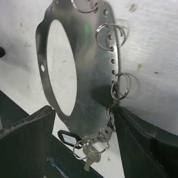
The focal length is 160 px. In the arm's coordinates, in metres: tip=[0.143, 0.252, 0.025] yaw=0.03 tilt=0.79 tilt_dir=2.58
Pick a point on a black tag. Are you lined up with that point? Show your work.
Black tag: at (68, 139)
Spot straight below the gripper: (97, 99)
Error right in the picture ≈ -0.046 m
Error up in the picture ≈ -0.081 m
Picture right, in the arm's axes = (cos(yaw), sin(yaw)) = (cos(0.03), sin(0.03)) = (1.000, 0.030)
Picture up, in the arm's axes = (-sin(yaw), cos(yaw)) = (-0.030, 1.000)
Move = error right · picture right + error up · picture up = -0.046 · (1.000, 0.030) + (-0.081) · (-0.030, 1.000) = (-0.044, -0.082) m
New position = tip + move = (0.143, 0.252) + (-0.044, -0.082) = (0.099, 0.170) m
Length of the move = √((-0.044)² + (-0.082)²) = 0.093 m
Lined up (within 0.02 m)? 0.093 ≥ 0.02, so no
